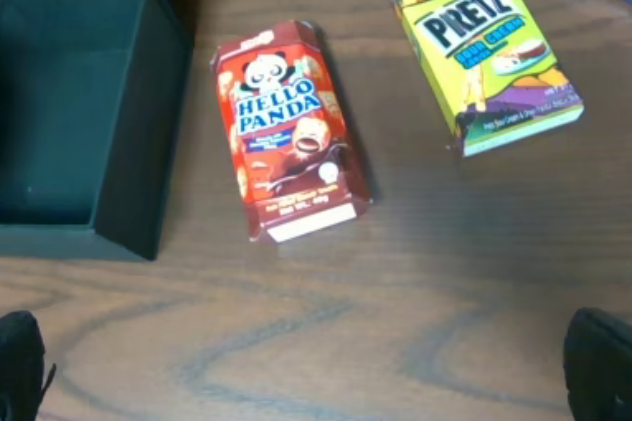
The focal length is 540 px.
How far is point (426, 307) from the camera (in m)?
0.323
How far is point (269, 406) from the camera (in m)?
0.317
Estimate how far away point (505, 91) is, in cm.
33.7
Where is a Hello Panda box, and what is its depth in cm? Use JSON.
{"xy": [302, 184], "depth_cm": 32.5}
